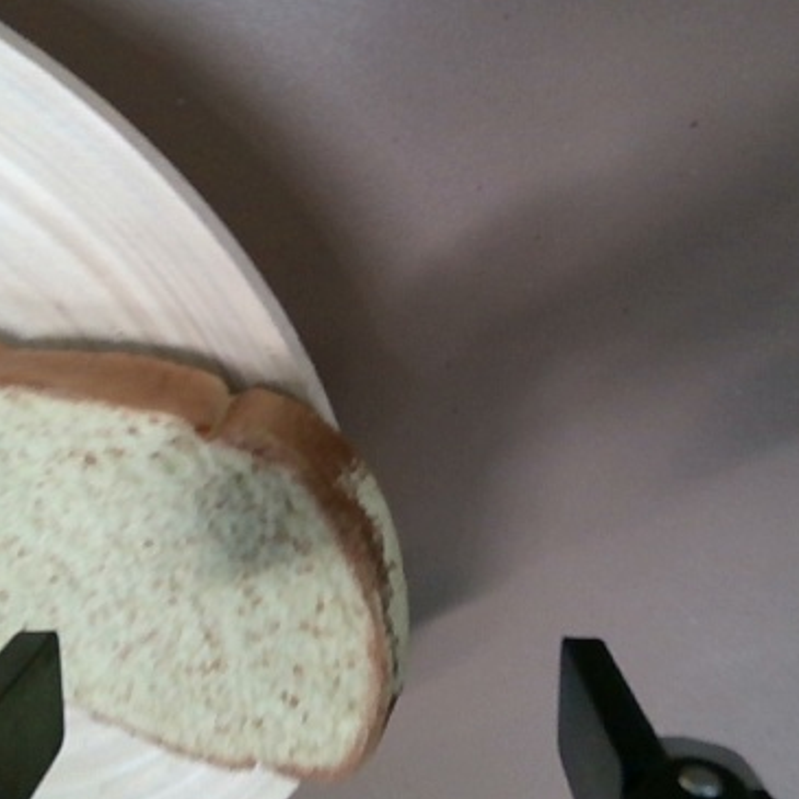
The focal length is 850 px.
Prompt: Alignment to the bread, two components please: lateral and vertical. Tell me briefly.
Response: Approximately 43 millimetres to the left and 22 millimetres up.

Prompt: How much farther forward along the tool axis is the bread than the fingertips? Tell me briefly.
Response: Approx. 26 millimetres.

